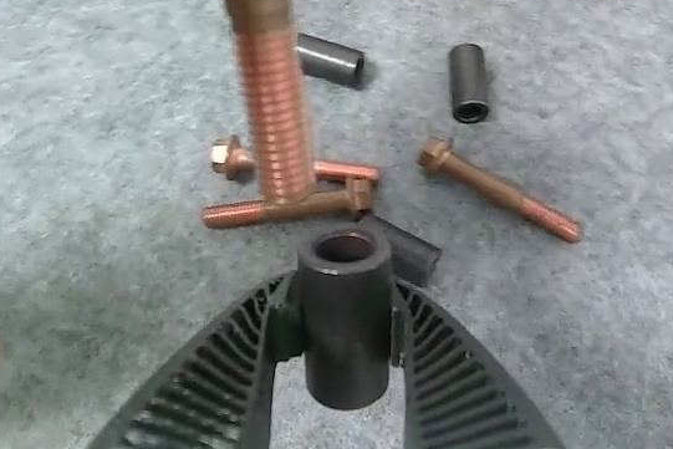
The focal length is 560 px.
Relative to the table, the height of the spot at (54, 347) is 0.0cm.
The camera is 22.9cm above the table.
